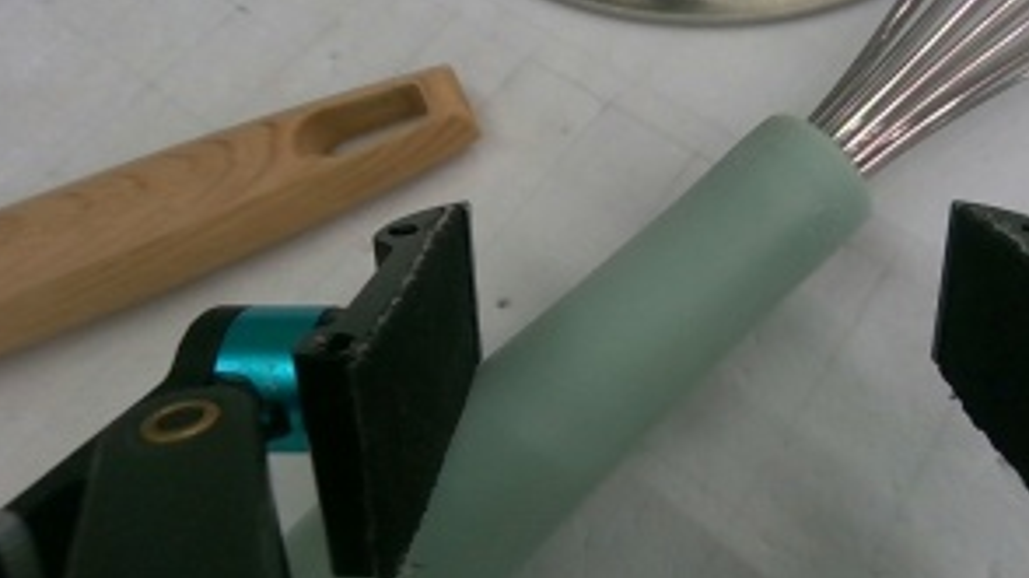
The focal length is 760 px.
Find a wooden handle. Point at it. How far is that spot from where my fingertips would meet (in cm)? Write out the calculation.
Where the fingertips would meet: at (689, 284), depth: about 11.2 cm
Wooden handle: at (75, 253), depth: about 11.5 cm
Forward = object depth - fingertip depth = 11.5 - 11.2 = 0.3 cm
Right of the fingertips: about -9.3 cm
Down from the fingertips: about -0.4 cm
Total distance = sqrt(forward^2 + right^2 + down^2) = sqrt(0.3^2 + (-9.3)^2 + (-0.4)^2) = 9.3 cm
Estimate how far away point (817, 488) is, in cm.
11.1
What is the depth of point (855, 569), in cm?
10.6
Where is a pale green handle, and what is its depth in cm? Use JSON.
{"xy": [596, 369], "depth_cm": 10.4}
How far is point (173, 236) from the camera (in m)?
0.118
